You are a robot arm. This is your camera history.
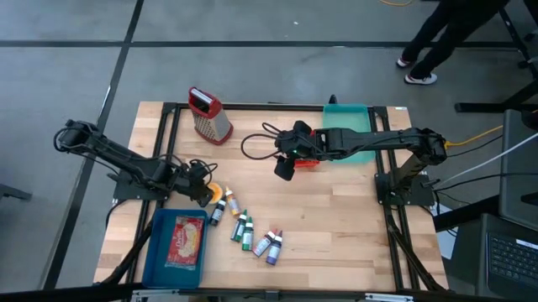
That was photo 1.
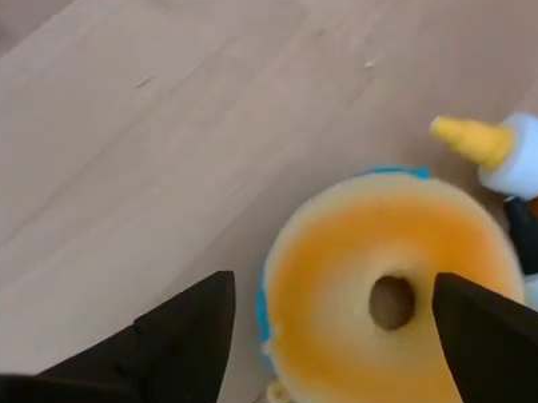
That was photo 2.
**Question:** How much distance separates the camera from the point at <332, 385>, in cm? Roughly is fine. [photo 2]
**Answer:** Its depth is about 12 centimeters.

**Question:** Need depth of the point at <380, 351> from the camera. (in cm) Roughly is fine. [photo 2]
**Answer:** Roughly 13 centimeters.

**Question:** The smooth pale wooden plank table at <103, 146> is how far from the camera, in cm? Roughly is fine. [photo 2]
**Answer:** About 15 centimeters from the camera.

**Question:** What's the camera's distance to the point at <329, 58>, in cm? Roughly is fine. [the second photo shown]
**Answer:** Roughly 17 centimeters.

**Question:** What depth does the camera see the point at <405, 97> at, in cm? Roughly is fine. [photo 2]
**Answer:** Maybe 17 centimeters.

